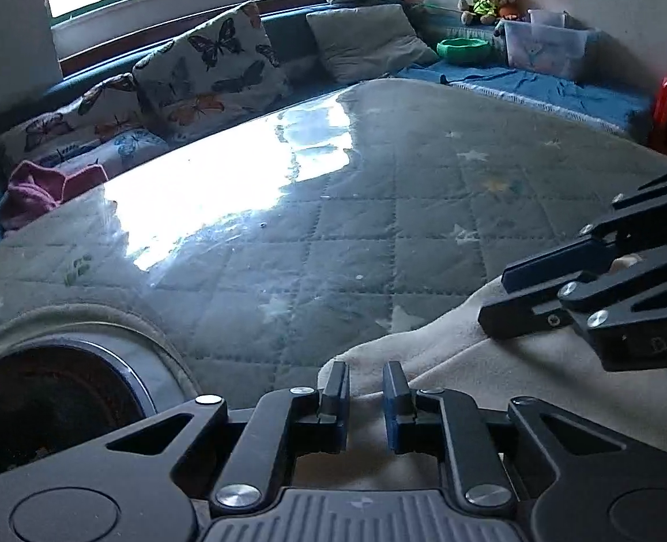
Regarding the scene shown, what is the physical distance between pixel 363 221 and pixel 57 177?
130.2 cm

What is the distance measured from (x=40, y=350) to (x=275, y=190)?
223 mm

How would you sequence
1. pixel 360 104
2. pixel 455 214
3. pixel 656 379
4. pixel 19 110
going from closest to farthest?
1. pixel 656 379
2. pixel 455 214
3. pixel 360 104
4. pixel 19 110

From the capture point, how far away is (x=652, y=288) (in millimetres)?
108

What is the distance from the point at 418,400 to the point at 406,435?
0.040 feet

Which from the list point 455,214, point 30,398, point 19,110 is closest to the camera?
point 30,398

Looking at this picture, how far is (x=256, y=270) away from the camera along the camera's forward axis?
26.9 cm

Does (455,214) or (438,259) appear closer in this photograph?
(438,259)

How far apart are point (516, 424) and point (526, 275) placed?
4.32 inches

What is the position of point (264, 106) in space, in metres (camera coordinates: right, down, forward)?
(-0.291, -0.676, 1.673)

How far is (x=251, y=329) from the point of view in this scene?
8.98 inches

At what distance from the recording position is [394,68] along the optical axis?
184.7 centimetres

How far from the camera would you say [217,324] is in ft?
0.768

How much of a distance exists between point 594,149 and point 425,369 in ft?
1.065

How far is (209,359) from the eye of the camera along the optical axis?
214mm

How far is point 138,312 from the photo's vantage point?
9.89 inches

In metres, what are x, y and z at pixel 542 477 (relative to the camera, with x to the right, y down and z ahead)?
(0.038, 0.039, 0.066)

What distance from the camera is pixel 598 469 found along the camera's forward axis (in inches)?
2.32

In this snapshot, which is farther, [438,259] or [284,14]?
[284,14]

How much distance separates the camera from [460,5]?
1.910 m

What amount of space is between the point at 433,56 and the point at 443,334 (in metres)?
2.065

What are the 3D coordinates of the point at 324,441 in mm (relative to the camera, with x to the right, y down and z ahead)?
(-3, 44, 106)

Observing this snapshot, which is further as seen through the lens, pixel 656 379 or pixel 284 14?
pixel 284 14
